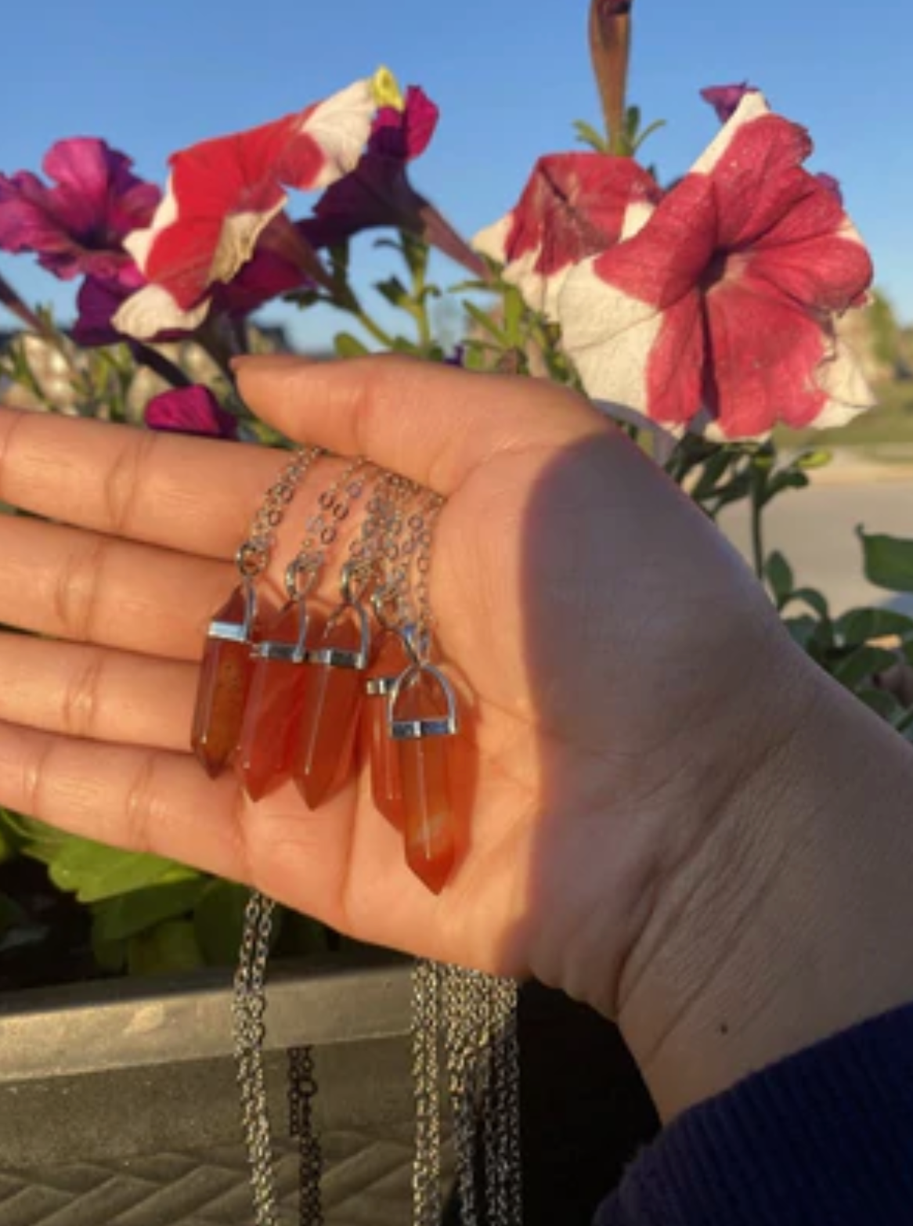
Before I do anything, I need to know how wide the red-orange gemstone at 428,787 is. 7 mm
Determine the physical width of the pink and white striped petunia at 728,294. 54 mm
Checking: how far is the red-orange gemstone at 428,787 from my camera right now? 329 mm
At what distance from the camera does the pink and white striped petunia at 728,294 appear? 360 mm
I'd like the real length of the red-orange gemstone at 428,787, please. 34 mm
